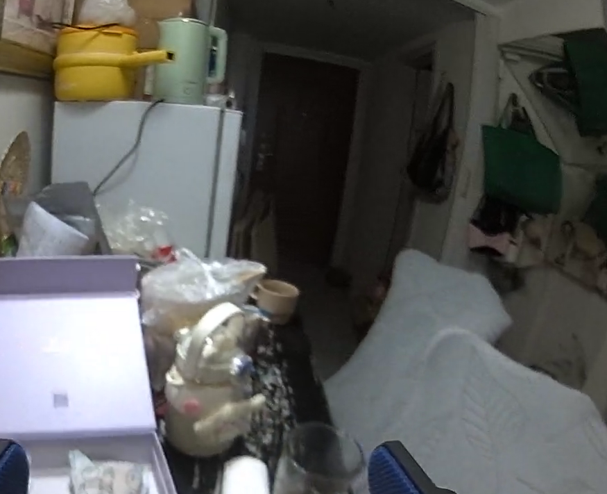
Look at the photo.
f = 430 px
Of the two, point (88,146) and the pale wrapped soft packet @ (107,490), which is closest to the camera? the pale wrapped soft packet @ (107,490)
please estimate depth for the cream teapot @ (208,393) ~45.4 centimetres
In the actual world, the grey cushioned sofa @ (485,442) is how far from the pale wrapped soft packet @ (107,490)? ~45.0 centimetres
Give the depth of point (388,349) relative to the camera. ~97.2 centimetres
